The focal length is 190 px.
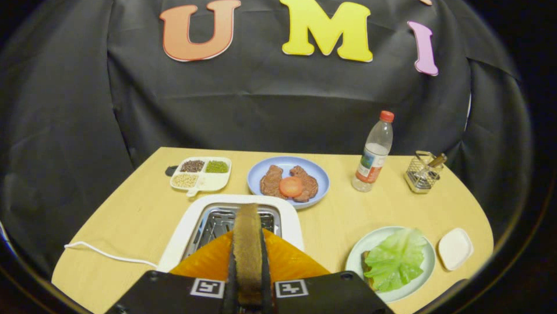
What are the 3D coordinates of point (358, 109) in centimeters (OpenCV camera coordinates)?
(32.5, -21.1, 67.9)

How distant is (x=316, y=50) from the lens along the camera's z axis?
1.844 ft

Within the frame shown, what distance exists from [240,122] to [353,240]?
0.58 meters

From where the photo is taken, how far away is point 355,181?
476mm

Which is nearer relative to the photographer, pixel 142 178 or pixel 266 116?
pixel 142 178

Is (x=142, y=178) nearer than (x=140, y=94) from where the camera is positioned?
Yes

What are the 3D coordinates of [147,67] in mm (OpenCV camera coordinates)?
(-480, -385, 495)

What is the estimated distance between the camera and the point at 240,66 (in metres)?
0.57

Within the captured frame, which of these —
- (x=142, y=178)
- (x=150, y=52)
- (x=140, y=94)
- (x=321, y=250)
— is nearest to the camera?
(x=321, y=250)

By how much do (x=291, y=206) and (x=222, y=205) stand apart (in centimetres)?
7.6

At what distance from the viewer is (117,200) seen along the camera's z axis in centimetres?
32.4

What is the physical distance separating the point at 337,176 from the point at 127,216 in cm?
56.3

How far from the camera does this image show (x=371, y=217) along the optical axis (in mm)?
374

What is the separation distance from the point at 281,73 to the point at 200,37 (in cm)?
33.8

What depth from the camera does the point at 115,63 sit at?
0.42 m

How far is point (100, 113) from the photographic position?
453 mm

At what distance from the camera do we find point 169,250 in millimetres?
125

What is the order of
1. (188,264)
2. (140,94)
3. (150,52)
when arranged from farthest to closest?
(140,94)
(150,52)
(188,264)

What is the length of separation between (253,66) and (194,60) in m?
0.21

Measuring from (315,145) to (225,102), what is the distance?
0.40 m

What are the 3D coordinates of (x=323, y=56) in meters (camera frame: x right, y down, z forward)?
(0.176, -0.411, 0.573)

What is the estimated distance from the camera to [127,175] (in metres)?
0.65
